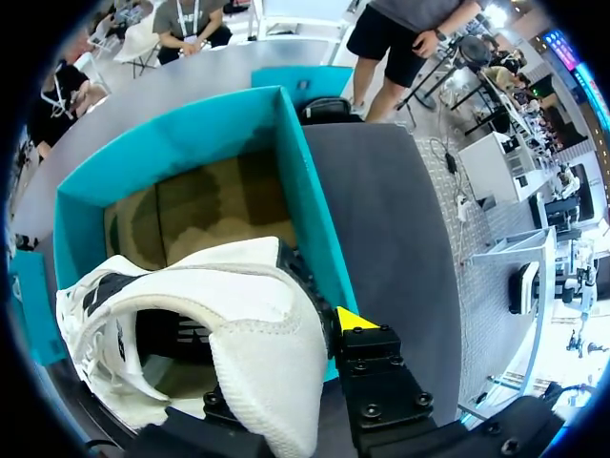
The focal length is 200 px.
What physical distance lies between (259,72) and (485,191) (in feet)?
6.787

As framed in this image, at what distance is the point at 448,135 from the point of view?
1.598m

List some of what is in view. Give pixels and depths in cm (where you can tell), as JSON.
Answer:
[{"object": "teal shoebox", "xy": [308, 223]}, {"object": "white shoe", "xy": [225, 310]}, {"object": "dark table", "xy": [386, 219], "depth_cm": 34.4}]

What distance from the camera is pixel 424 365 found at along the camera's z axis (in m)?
0.325

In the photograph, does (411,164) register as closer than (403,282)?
No

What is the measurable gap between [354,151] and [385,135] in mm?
100

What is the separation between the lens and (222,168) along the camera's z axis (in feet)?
0.908

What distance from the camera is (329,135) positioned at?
1.120ft

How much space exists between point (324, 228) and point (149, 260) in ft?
0.920

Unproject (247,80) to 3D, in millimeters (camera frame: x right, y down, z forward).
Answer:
(-268, -577, 554)

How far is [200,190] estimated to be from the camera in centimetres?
26.5

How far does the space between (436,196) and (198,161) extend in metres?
0.466

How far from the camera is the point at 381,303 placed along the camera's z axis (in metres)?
0.320

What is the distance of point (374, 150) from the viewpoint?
0.361 metres

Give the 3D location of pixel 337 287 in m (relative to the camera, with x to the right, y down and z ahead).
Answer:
(0.017, 0.047, 0.175)

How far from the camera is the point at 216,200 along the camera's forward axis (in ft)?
0.886

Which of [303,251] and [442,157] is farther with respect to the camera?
[442,157]

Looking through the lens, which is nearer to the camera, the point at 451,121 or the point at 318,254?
the point at 318,254
